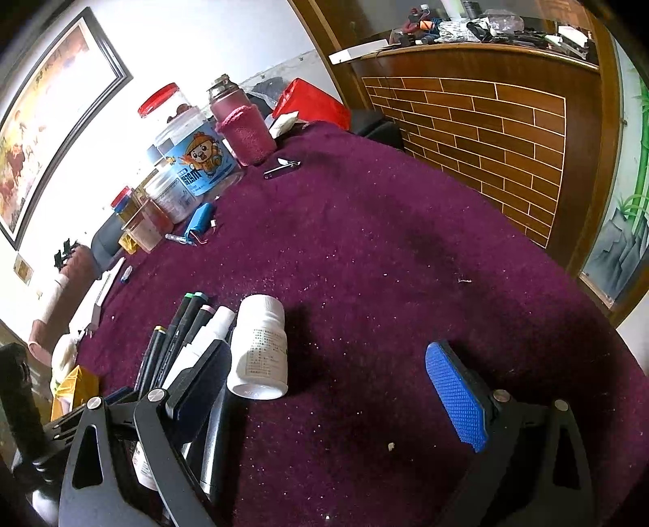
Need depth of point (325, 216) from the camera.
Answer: 22.2 centimetres
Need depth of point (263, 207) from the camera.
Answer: 28.7 centimetres
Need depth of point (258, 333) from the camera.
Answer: 13.2 centimetres
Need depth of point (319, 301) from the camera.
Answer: 16.5 centimetres
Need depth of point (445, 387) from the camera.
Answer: 8.7 centimetres
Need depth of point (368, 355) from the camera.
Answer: 12.8 centimetres
